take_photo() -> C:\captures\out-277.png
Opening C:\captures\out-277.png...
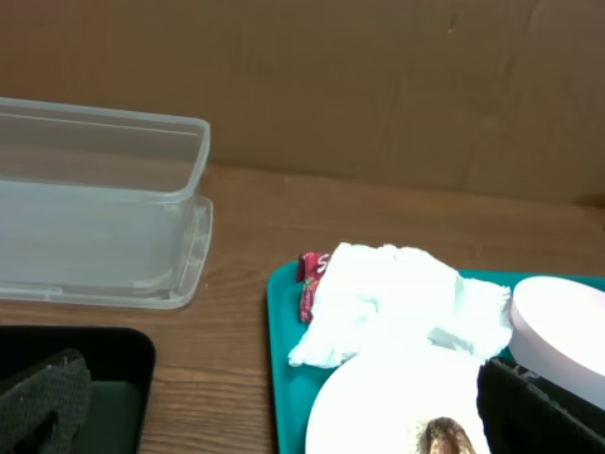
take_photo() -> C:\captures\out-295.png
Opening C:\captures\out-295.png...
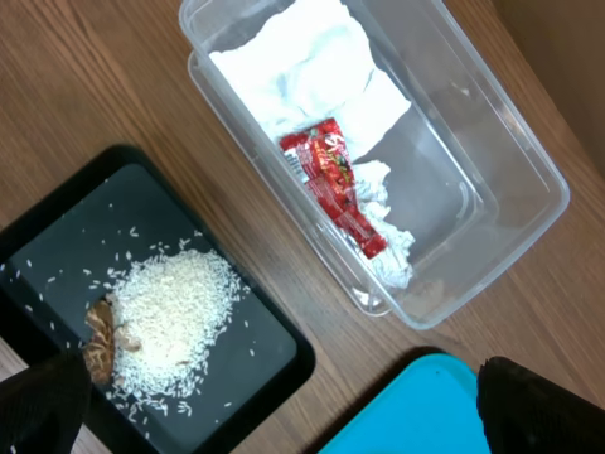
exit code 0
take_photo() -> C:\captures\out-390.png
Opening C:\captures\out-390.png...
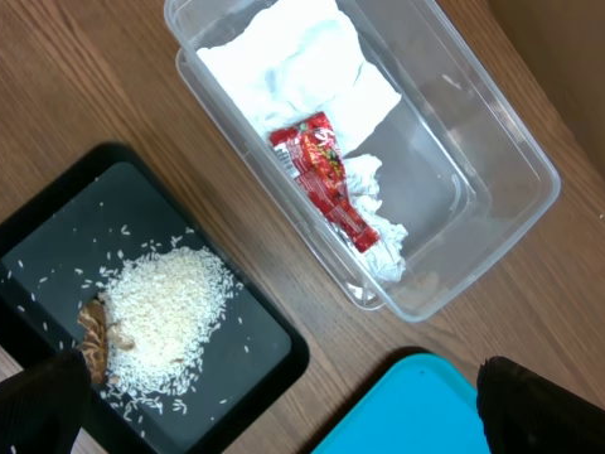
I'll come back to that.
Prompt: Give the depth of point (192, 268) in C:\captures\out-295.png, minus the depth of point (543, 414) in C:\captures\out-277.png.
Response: 0.313 m

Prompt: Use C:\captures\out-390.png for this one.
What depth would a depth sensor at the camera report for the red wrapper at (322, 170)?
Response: 0.374 m

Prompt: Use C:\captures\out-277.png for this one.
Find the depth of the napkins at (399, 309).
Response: 0.330 m

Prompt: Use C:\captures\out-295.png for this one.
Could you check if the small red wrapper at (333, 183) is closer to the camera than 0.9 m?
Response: Yes

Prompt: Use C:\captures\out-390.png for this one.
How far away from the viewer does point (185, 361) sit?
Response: 0.385 m

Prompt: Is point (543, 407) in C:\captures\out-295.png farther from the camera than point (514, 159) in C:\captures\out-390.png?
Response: No

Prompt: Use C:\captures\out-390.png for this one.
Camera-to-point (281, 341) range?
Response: 0.405 m

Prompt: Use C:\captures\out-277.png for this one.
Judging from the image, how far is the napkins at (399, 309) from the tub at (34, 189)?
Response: 0.280 m

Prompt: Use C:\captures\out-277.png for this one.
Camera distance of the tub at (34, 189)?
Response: 0.266 m

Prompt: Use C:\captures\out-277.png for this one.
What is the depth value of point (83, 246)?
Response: 0.298 m

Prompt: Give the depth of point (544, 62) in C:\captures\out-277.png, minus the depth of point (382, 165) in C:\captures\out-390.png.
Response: 0.137 m

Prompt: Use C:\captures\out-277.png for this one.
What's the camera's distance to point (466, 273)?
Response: 0.427 m

